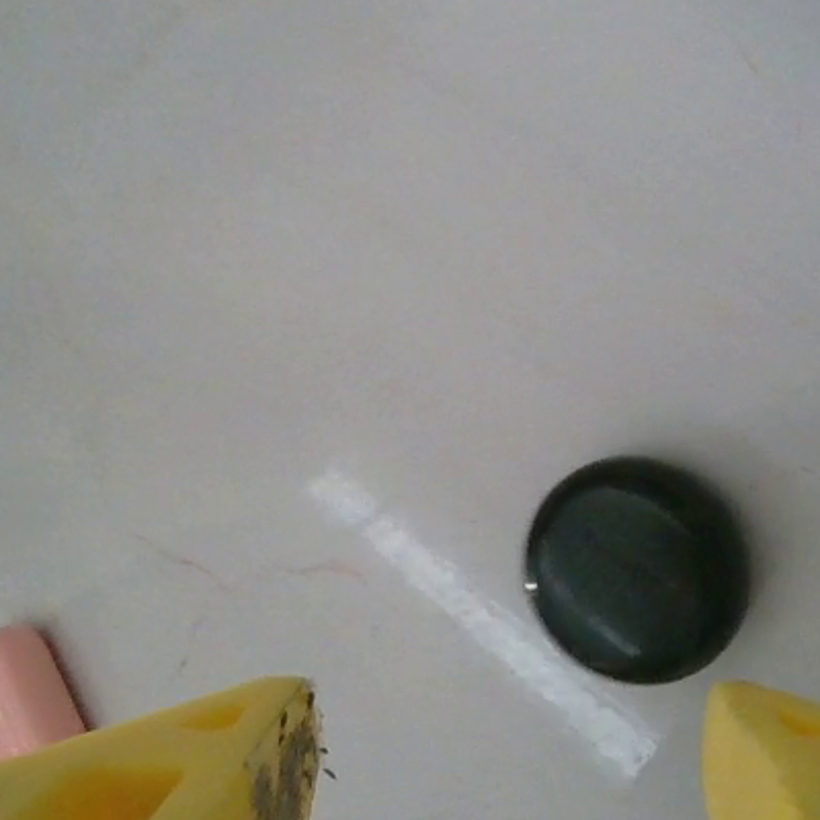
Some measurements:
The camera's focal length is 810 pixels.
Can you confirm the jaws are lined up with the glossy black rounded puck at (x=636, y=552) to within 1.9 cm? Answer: no
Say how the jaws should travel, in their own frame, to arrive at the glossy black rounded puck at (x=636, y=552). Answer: 2.6 cm right, 2.4 cm down, 6.6 cm forward
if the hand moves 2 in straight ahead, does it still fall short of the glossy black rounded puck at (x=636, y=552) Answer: yes
